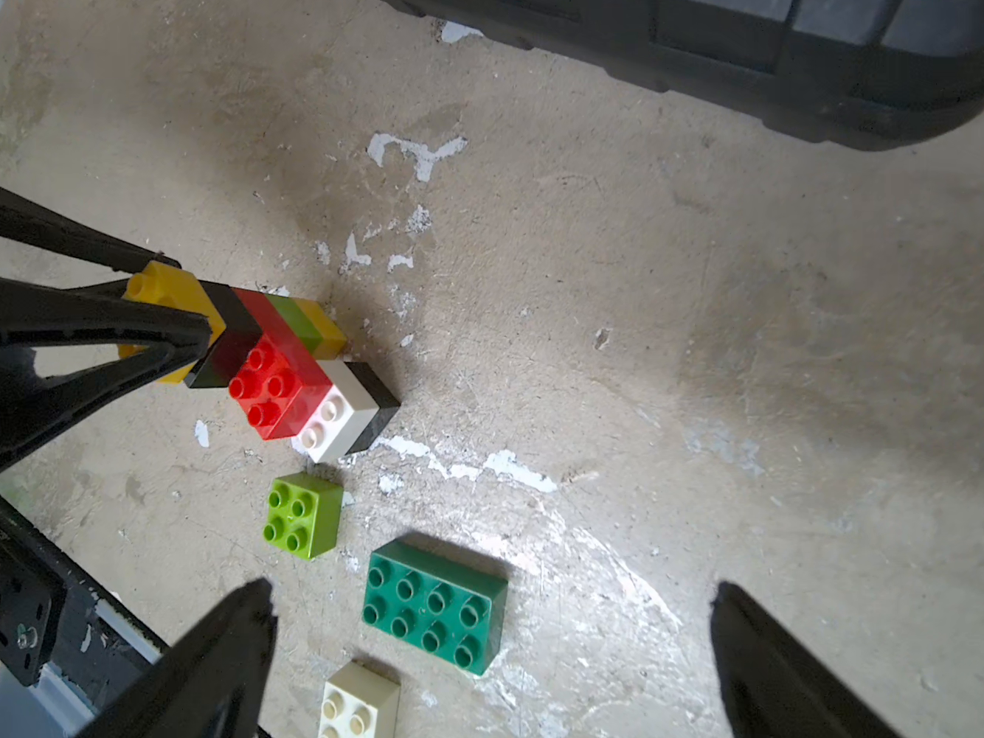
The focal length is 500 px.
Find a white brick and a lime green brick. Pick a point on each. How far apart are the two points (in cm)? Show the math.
White brick: pixel (359, 716), depth ≈ 23.0 cm
Lime green brick: pixel (302, 513), depth ≈ 25.0 cm
Difference across the image ≈ 8.8 cm
Depth difference = 25.0 - 23.0 = 2.0 cm
Distance = √(difference across the image² + depth difference²) = √(8.8² + 2.0²) = 9.0 cm
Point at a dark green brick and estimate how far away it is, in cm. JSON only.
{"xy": [434, 606], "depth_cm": 21.9}
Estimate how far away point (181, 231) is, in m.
0.34
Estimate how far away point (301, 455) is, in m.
0.28
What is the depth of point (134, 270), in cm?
19.5
